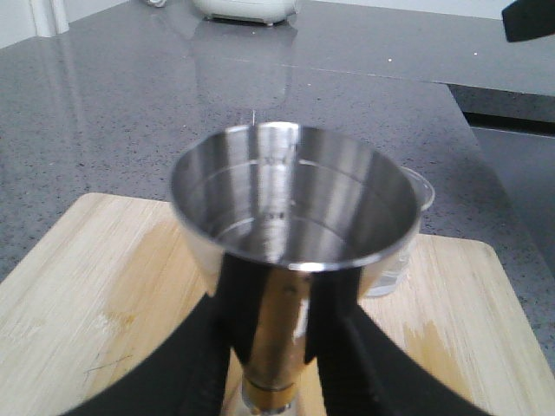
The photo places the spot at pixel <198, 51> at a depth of 68.0cm.
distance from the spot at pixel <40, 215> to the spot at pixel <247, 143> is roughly 25.8cm
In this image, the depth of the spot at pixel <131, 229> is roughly 26.8cm.
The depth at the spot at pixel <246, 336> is 8.4cm.
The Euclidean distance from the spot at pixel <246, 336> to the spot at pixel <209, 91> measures 48.3cm.
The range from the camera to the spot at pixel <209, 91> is 53.6cm.
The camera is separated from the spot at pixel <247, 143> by 9.8cm.
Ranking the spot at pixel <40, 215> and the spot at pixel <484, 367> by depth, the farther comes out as the spot at pixel <40, 215>.
